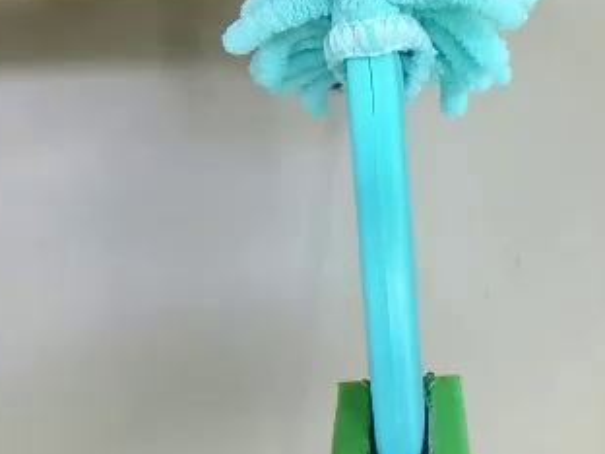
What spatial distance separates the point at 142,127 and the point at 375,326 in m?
0.25

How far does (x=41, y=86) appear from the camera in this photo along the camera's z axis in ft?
1.09

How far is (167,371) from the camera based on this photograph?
347 millimetres

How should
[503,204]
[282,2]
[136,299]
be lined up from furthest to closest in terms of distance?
1. [503,204]
2. [136,299]
3. [282,2]

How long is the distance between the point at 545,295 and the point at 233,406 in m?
0.19

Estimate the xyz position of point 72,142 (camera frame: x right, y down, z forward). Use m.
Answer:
(-0.115, -0.041, 0.337)

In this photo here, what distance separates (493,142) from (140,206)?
198 millimetres

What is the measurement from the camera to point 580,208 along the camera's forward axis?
1.327 feet

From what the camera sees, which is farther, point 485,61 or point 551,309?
point 551,309

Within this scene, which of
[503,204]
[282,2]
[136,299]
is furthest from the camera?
[503,204]

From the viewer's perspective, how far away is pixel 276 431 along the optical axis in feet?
1.18

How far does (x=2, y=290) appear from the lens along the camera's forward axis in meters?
0.33

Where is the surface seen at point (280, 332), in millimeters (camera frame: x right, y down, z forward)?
(-12, 54, 360)

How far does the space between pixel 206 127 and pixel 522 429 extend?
251 mm

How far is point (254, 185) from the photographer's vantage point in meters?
0.36

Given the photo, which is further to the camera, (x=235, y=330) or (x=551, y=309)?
(x=551, y=309)

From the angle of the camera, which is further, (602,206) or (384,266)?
(602,206)

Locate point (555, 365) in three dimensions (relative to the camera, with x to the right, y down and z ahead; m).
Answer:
(0.151, 0.084, 0.399)

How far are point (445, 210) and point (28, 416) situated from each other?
247 millimetres

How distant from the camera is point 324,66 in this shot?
5.00 inches

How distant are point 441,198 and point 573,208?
0.293 feet

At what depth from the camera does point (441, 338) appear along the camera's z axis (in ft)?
1.25

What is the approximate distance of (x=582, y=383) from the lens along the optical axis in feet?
1.33
